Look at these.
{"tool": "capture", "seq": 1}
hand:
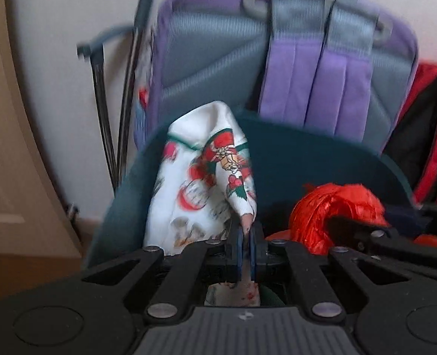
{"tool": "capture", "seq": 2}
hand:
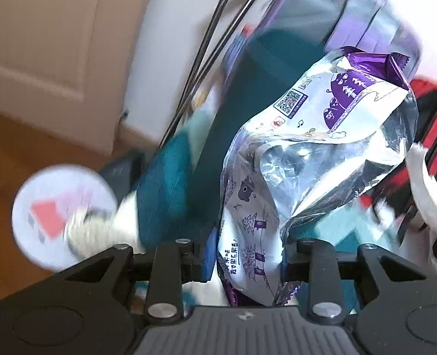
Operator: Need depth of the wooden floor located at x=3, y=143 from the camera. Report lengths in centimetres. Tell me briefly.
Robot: Estimated at 78.8 cm.
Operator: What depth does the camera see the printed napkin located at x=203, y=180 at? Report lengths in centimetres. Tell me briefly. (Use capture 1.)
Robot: Estimated at 16.8 cm.
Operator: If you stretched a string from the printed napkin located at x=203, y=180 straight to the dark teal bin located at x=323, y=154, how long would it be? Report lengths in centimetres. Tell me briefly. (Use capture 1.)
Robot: I'd say 14.2 cm.
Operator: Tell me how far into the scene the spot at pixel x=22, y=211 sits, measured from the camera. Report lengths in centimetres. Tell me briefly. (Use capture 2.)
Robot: 53.2 cm, roughly.
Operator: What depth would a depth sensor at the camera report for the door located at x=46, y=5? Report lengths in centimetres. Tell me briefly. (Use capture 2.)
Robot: The door located at x=46, y=5 sits about 54.8 cm away.
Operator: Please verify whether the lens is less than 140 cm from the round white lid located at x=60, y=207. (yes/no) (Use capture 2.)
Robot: Yes.
